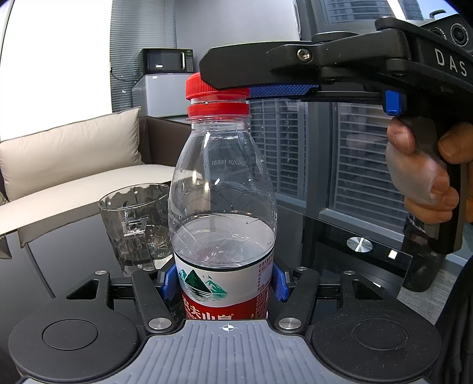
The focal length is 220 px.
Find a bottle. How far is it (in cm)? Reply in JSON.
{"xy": [222, 200], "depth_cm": 10.3}
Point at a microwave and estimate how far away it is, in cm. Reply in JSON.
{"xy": [156, 60], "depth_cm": 135.5}
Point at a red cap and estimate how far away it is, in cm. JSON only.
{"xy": [196, 87], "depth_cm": 9.2}
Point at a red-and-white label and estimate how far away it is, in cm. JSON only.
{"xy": [212, 294], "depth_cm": 10.7}
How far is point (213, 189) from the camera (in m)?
0.102
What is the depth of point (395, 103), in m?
0.089
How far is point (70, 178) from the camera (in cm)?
102.0
